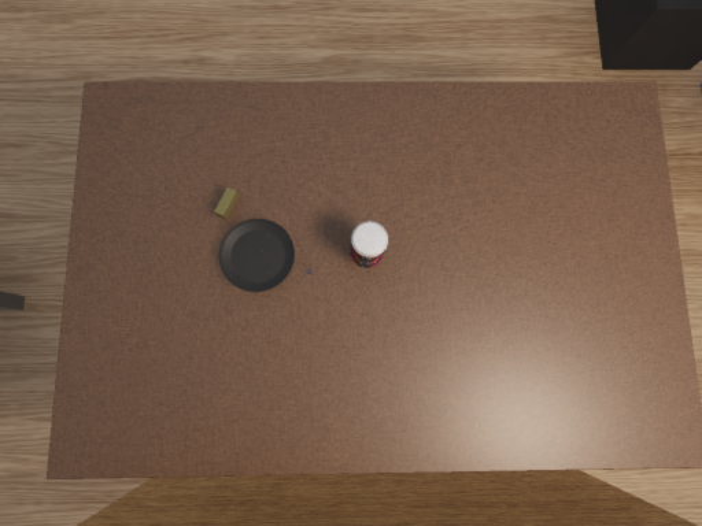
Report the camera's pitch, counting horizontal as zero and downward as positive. 79°
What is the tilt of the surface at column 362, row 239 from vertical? 89°
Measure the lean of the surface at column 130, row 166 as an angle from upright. 90°
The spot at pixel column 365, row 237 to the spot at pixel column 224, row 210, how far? 11.8 inches
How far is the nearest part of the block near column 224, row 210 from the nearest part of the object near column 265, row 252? 1.0 inches
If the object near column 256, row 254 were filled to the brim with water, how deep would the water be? 0.5 inches
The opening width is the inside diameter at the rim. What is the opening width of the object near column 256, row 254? 5.8 inches
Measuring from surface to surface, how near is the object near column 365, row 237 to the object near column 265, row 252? 4.4 inches
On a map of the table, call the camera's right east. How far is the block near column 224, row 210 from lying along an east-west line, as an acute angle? 65°
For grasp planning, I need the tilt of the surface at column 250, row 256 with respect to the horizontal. 0°
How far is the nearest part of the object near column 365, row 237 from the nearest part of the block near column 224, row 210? 10.0 inches
